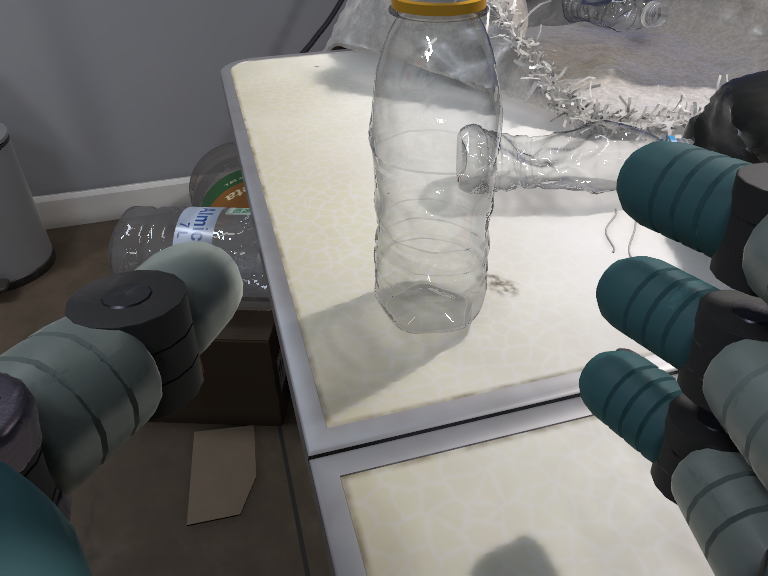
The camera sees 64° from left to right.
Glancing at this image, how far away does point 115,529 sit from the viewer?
1.02 metres

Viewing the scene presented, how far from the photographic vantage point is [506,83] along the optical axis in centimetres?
60.5

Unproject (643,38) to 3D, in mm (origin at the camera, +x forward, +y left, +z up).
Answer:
(773, -324, 312)

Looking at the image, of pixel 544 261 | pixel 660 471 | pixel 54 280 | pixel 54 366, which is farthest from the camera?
pixel 54 280

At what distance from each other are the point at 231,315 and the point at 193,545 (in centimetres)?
92.5

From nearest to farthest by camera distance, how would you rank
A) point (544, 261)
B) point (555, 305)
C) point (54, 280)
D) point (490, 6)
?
point (555, 305) < point (544, 261) < point (490, 6) < point (54, 280)

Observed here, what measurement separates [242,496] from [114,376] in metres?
0.99

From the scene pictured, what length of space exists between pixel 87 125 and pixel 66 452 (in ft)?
5.83

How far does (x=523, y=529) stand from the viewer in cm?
23.7

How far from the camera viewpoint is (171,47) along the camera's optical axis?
1626 millimetres

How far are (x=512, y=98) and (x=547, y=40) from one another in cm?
20.3

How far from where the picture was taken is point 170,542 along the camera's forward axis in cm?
99.6

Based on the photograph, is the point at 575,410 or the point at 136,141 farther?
the point at 136,141

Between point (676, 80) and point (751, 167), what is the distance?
22.55 inches

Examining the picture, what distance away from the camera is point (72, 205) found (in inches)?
70.01

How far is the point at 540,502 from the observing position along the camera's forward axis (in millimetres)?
246

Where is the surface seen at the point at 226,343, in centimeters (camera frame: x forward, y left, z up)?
(106.5, 27.1, -9.5)

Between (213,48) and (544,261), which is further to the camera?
(213,48)

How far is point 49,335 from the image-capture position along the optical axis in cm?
15.2

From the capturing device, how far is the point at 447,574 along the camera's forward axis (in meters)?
0.22

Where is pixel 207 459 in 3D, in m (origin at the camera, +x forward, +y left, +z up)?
(1.122, 0.320, -0.311)

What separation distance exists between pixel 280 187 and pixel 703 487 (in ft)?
1.21

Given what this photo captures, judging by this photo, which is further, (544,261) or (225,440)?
(225,440)
